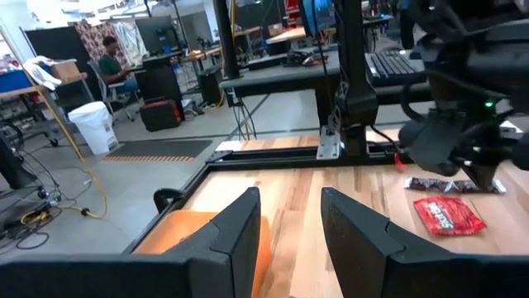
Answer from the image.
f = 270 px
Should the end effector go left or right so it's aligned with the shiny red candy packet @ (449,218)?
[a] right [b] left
a
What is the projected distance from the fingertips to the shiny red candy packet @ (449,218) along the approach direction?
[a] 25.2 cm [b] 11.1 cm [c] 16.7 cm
a
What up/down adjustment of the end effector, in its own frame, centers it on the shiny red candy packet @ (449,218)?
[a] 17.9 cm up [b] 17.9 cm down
b
